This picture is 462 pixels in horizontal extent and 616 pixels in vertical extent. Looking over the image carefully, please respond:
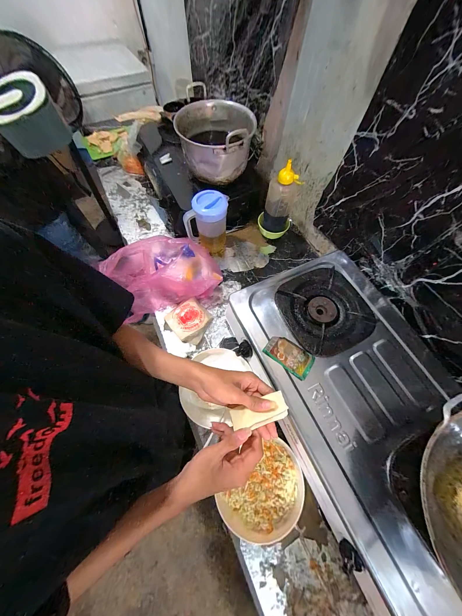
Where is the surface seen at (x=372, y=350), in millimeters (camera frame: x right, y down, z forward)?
(329, 98, 491)

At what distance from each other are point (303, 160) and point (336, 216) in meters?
0.197

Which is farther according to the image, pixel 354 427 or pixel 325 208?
pixel 325 208

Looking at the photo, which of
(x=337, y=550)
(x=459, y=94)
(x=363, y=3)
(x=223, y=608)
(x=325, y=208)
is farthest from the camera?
(x=223, y=608)

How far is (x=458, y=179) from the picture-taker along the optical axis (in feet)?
1.196

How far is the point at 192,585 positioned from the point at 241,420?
1.201m

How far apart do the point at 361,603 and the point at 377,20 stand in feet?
3.488

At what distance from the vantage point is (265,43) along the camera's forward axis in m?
0.559

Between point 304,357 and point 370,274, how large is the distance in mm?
316

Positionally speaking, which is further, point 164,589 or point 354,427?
point 164,589

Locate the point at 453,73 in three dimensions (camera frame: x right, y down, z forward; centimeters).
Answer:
(33.8, -35.5, 32.1)

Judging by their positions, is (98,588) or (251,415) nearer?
(251,415)

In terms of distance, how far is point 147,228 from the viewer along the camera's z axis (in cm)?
79.0

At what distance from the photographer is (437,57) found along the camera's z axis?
1.075 feet

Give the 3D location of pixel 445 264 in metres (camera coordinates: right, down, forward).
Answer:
(0.436, -0.089, 0.430)

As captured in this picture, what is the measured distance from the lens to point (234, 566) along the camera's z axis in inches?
37.11

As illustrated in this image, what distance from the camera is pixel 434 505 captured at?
35.3 centimetres

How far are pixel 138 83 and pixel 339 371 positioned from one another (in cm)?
149.8

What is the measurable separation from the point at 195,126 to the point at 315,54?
0.375 metres

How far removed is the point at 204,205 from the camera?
1.932ft

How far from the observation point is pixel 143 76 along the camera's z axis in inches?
39.46

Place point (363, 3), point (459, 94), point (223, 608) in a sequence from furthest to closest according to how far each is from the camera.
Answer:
1. point (223, 608)
2. point (363, 3)
3. point (459, 94)

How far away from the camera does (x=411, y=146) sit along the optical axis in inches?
15.84
